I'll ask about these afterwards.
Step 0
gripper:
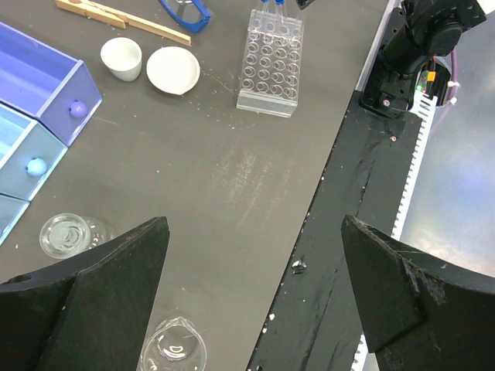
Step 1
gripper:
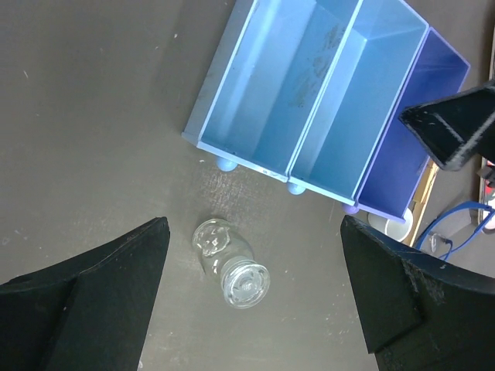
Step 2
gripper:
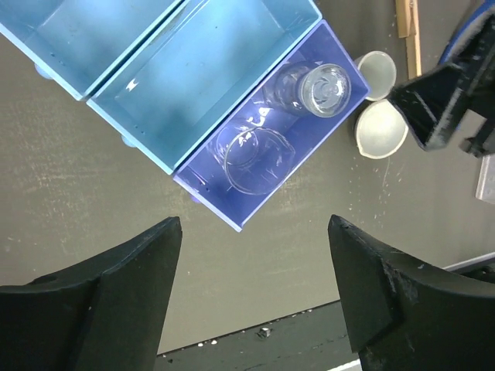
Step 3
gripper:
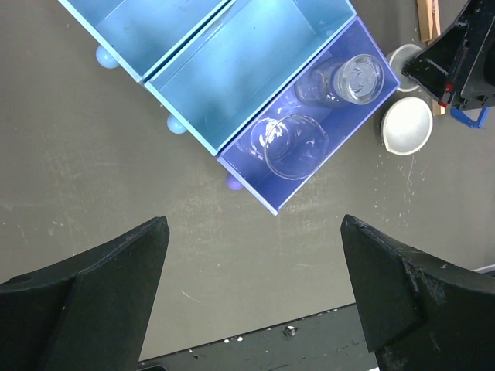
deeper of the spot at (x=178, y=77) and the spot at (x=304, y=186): spot at (x=304, y=186)
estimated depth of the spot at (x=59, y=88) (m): 0.272
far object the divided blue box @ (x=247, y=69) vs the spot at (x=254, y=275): spot at (x=254, y=275)
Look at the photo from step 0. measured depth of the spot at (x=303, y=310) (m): 0.358
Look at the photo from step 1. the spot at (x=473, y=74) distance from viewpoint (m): 0.399
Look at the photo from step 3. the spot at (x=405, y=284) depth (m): 0.085
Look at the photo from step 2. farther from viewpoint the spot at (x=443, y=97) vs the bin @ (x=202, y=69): bin @ (x=202, y=69)
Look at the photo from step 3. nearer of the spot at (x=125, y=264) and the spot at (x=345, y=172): spot at (x=125, y=264)
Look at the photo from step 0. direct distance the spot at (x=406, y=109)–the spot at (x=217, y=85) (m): 0.278
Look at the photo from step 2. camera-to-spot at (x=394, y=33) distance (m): 0.323
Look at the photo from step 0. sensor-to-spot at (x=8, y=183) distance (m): 0.290
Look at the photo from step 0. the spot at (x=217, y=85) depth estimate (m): 0.410
